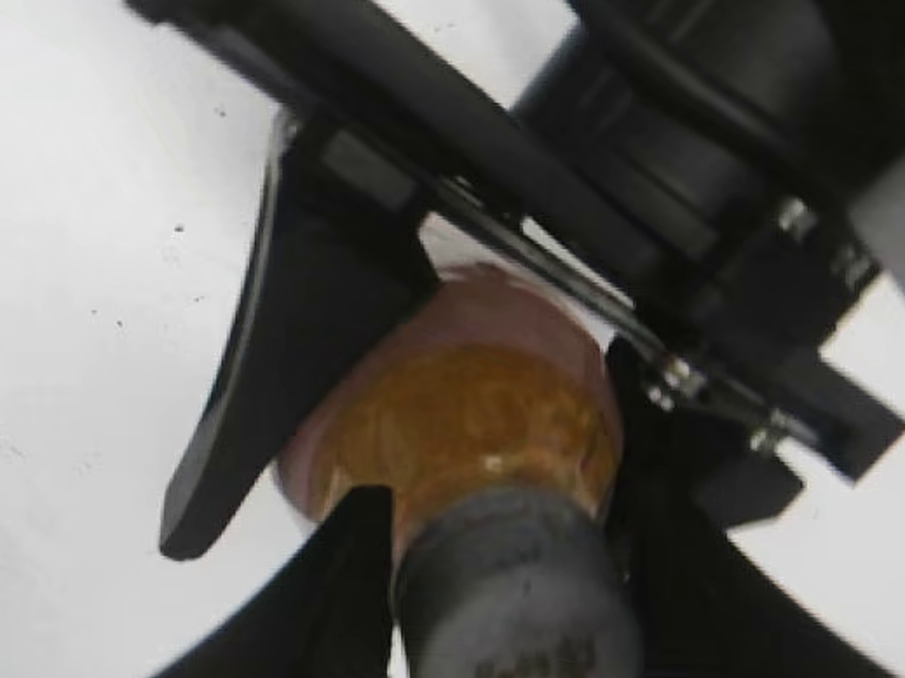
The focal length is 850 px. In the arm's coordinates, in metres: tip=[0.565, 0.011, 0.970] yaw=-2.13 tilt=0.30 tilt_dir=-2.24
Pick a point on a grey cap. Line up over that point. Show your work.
Grey cap: pixel (517, 644)
Where the gripper would land: (515, 555)
Offset right in the image ≈ -0.008 m
Offset up in the image ≈ 0.007 m, after correcting for the viewing angle (in raw pixels, the point is below the landing spot)
Image right, in the arm's axes = (cos(yaw), sin(yaw)) = (cos(-2.13), sin(-2.13)) = (-0.531, -0.848)
Image up, in the arm's axes = (-sin(yaw), cos(yaw)) = (0.848, -0.531)
Move = offset right × image right + offset up × image up = -0.008 × (-0.531, -0.848) + 0.007 × (0.848, -0.531) = (0.010, 0.003) m
Target = tip + move = (0.565, 0.011) + (0.010, 0.003) = (0.575, 0.014) m
Distance to move = √(0.010² + 0.003²) = 0.010 m
Already lined up (within 0.02 m)? 0.010 < 0.02, so yes
